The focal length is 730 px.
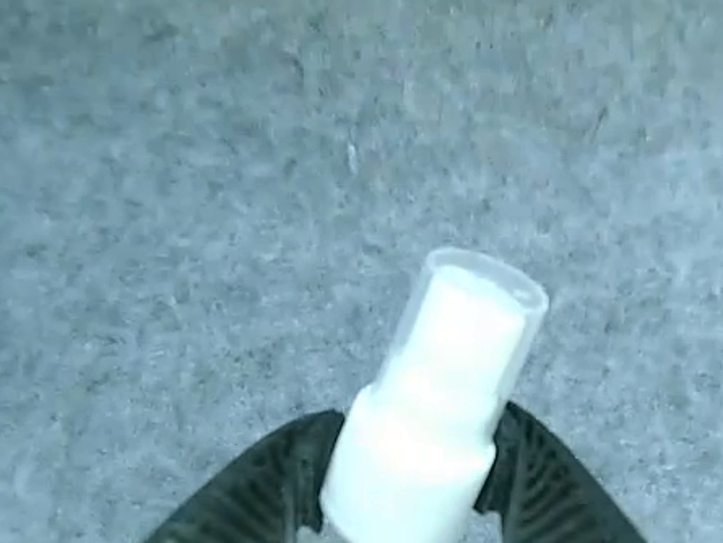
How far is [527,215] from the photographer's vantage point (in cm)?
20.8

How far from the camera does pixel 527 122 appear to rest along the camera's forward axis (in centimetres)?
20.7

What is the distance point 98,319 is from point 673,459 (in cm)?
17.4

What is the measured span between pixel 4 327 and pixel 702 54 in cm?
21.8

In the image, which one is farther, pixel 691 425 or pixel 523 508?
pixel 691 425

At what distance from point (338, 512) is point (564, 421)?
11.7cm

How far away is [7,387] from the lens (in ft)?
0.753

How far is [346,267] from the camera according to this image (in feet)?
0.706

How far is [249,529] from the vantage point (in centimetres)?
9.3

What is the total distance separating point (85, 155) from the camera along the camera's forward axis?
0.737 feet

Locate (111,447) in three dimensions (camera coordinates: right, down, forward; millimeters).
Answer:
(-74, 52, 226)

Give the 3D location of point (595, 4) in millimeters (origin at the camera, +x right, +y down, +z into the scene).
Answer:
(66, -76, 204)

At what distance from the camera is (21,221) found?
0.228 meters

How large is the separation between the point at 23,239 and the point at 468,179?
132 mm

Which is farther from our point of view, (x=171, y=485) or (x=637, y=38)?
(x=171, y=485)

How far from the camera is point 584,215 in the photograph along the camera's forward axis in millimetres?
206

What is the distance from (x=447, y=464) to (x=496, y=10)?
0.146 metres

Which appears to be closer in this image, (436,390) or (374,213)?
(436,390)

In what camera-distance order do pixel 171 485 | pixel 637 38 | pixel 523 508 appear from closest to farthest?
pixel 523 508 → pixel 637 38 → pixel 171 485

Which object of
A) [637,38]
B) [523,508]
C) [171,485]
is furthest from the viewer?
[171,485]

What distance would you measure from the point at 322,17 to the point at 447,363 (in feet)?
0.462

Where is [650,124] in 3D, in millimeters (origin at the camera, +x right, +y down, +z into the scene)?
(82, -42, 203)

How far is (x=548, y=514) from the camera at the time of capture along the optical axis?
96mm
